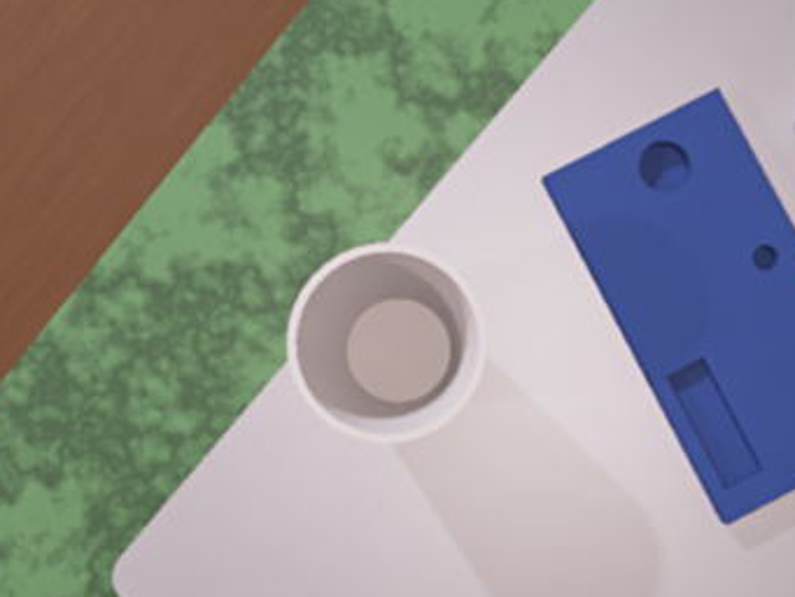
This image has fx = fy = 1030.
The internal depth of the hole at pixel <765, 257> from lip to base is 0.009 metres.
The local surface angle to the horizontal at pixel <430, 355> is 0°.
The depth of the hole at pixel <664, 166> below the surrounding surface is 0.010 metres.
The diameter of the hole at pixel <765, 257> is 0.012 metres.
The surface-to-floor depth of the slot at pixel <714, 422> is 0.007 metres.
